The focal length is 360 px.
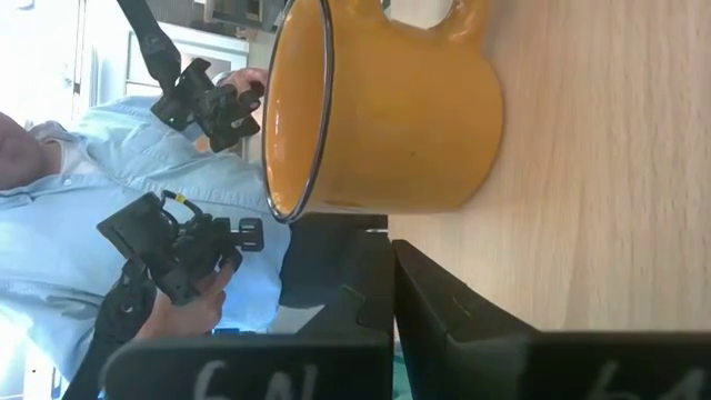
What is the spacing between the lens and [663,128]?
11.6cm

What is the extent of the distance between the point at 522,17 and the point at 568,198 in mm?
88

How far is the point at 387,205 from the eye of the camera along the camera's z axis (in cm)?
16.9

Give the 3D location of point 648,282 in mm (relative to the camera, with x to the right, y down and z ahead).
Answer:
(96, 27, 117)

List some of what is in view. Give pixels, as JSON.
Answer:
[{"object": "light-blue shirt", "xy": [67, 190]}]

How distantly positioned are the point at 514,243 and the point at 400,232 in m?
0.102

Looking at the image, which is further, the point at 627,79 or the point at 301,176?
the point at 301,176

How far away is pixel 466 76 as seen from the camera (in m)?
0.166

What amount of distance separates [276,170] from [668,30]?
0.169 m

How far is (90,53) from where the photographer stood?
3.355 metres

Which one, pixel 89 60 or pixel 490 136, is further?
pixel 89 60

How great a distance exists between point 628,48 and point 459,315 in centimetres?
12.4

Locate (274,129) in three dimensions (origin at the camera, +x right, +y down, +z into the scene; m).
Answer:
(-0.045, -0.039, 0.204)

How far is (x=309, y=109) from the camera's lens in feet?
0.665

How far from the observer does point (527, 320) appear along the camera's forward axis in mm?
158

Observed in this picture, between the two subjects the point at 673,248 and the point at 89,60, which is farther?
the point at 89,60

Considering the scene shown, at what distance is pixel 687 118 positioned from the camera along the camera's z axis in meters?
0.110

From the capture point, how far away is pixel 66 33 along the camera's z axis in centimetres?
326.9
